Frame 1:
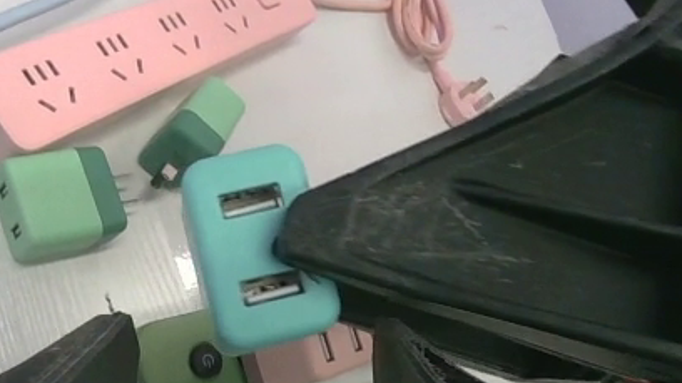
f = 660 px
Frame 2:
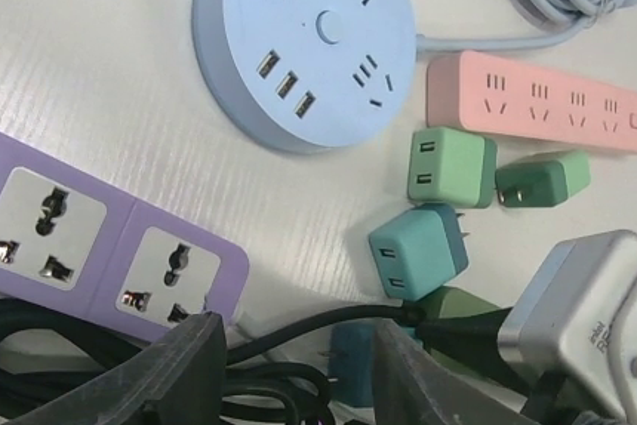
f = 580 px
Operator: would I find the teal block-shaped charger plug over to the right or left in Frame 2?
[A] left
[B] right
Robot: B
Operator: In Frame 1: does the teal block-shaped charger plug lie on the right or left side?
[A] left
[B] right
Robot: A
